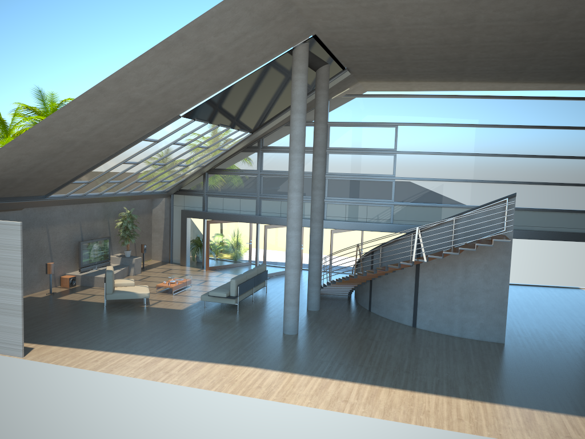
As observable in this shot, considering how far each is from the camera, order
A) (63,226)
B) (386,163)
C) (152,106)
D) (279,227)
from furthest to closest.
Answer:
1. (279,227)
2. (386,163)
3. (63,226)
4. (152,106)

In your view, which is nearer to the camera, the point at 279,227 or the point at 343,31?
the point at 343,31

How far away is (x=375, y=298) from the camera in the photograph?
47.3 feet

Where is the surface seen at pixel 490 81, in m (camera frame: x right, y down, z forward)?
(6.47, -4.51, 16.56)

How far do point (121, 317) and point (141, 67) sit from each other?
685 cm

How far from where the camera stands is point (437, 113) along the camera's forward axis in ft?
56.6

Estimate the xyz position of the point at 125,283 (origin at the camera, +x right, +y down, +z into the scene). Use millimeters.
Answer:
(-4873, 1881, 14826)

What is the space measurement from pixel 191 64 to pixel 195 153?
6636 mm

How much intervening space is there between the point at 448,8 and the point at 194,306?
9.99m

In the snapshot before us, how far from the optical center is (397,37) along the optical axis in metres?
11.7

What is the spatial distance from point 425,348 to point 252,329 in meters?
4.20

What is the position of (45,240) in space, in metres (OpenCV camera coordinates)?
(-7.67, 0.67, 15.73)

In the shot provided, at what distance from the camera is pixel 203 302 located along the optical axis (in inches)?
591

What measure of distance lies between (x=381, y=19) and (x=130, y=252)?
1258 cm

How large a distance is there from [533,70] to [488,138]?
2959 mm

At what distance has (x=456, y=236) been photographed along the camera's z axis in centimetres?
1248

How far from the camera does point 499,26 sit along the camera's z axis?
10600mm

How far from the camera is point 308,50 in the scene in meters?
11.8

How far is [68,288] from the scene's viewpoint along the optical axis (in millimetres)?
16097

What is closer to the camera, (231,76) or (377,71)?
(231,76)

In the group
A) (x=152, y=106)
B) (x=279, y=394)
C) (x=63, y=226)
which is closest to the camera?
(x=279, y=394)

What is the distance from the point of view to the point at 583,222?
55.7 ft
